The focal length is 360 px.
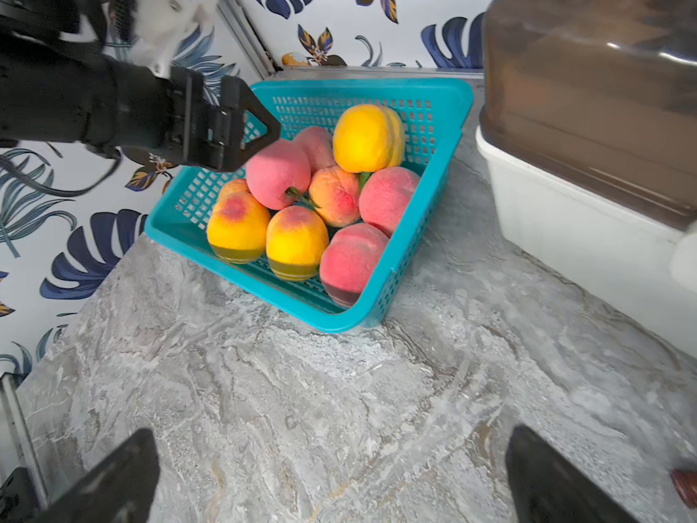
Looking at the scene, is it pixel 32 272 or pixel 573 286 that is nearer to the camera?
pixel 573 286

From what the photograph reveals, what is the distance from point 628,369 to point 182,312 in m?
0.50

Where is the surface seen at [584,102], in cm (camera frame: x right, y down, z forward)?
(12.3, -7.7, 18.6)

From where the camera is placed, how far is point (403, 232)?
28.8 cm

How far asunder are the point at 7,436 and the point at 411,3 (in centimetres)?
83.6

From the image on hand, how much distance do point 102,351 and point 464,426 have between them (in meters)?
0.52

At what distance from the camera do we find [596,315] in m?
0.30

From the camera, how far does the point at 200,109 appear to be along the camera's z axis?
0.28 m

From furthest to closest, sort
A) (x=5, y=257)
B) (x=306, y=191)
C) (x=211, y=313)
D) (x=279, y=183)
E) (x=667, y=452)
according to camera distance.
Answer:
1. (x=5, y=257)
2. (x=211, y=313)
3. (x=306, y=191)
4. (x=279, y=183)
5. (x=667, y=452)

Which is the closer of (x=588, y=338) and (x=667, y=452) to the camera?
(x=667, y=452)

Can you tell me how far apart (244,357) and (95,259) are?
0.43m

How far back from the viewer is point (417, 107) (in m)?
0.38

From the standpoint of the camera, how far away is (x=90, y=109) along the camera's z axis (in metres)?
0.24

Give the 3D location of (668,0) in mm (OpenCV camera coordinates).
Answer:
(135, -103, 150)

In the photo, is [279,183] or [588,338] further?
[279,183]

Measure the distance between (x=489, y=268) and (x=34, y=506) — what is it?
593mm

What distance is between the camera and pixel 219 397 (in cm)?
40.9

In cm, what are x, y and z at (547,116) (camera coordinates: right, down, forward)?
(11.6, -8.0, 20.9)

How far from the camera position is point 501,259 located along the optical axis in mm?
355

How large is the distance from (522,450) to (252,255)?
0.36m

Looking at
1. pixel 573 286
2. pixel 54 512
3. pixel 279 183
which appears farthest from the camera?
pixel 279 183

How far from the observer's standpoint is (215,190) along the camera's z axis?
509 mm

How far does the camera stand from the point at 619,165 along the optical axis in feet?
0.64
